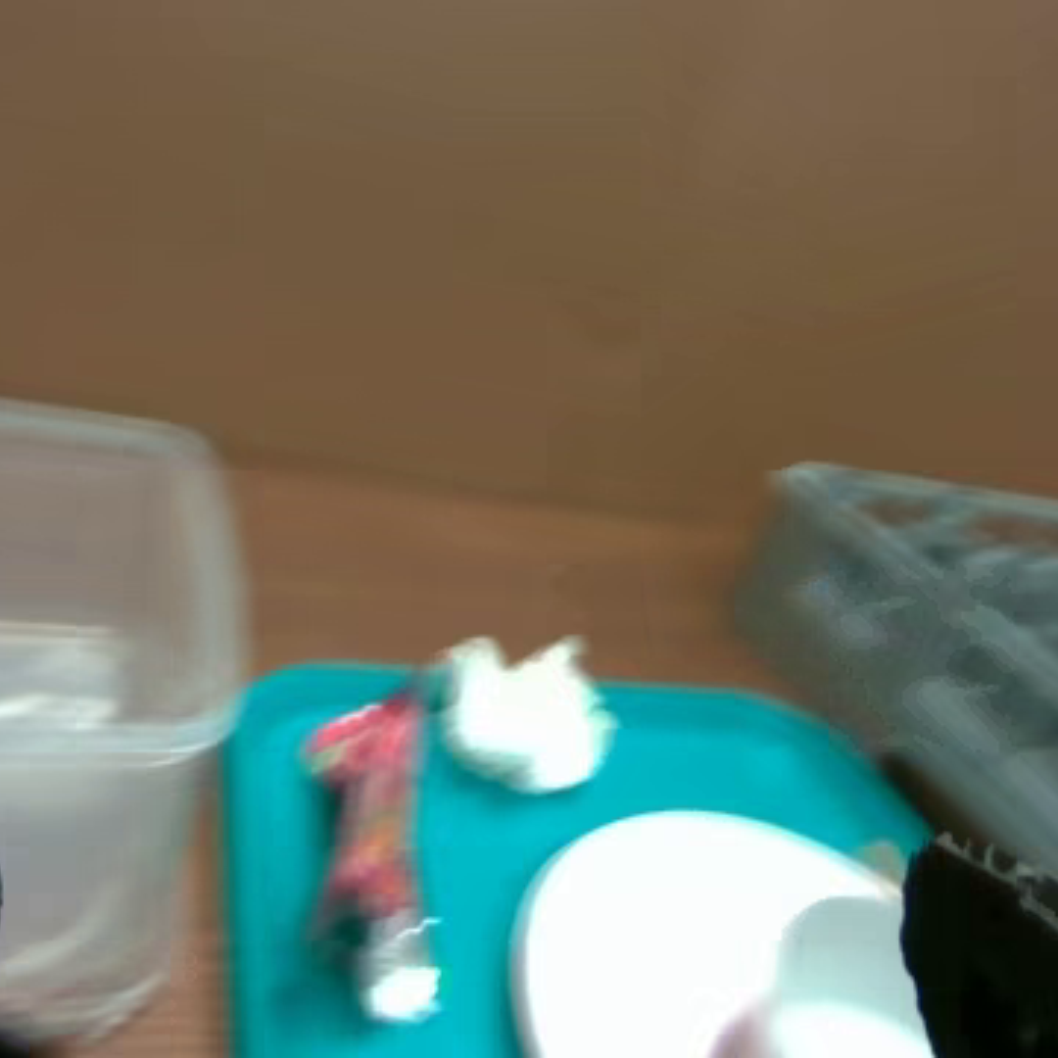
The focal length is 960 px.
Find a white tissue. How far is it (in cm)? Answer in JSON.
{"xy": [527, 724], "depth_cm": 39.4}
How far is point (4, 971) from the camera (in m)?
0.250
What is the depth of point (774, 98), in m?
0.595
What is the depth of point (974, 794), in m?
0.432
